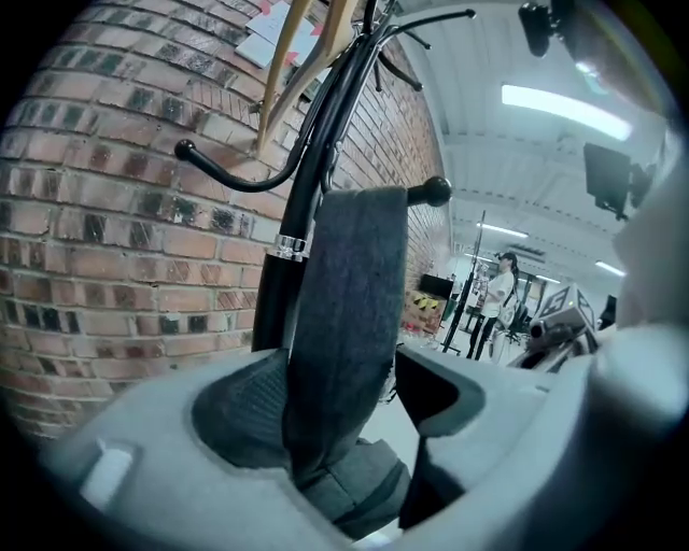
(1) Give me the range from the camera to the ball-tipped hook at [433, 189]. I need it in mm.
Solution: The ball-tipped hook at [433, 189] sits about 91 millimetres away.
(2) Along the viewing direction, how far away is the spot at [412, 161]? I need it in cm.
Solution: That's 93.0 centimetres.
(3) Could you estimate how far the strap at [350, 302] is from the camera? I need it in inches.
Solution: Somewhere near 3.3 inches.
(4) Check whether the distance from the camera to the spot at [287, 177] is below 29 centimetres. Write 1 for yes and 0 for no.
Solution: 1
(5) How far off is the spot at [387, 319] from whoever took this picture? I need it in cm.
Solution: I'd estimate 8.1 centimetres.
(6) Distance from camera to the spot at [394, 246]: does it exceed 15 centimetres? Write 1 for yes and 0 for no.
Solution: 0
